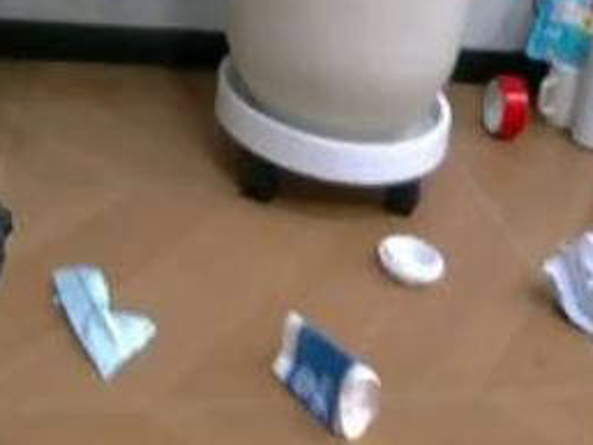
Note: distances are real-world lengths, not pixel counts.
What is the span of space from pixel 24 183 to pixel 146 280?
0.932ft

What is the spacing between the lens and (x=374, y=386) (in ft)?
2.702

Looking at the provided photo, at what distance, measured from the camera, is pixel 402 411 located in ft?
2.871

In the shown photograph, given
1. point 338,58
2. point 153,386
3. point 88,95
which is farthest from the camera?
point 88,95

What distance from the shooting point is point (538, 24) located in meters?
1.611

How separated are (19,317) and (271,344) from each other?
314 mm

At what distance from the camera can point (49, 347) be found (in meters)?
0.860

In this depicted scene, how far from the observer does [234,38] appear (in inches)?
46.42

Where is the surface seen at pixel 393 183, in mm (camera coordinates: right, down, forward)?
(147, -47, 1157)

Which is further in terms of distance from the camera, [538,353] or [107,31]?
[107,31]

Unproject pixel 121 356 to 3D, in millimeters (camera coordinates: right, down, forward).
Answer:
(-207, 117, 855)

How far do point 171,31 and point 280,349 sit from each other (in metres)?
0.780

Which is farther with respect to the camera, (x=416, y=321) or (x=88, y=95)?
(x=88, y=95)

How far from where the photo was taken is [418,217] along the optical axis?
1224 mm

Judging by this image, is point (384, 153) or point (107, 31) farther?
point (107, 31)

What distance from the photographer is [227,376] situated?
2.863ft

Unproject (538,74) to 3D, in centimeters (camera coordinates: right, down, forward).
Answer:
(54.0, -25.0, 169.4)

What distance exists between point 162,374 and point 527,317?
52.1 centimetres

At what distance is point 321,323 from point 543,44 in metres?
0.872

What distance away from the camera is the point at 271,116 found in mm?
1160

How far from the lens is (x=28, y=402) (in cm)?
79.3

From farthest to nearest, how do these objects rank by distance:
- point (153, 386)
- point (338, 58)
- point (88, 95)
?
point (88, 95) → point (338, 58) → point (153, 386)

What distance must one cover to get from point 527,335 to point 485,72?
809 mm
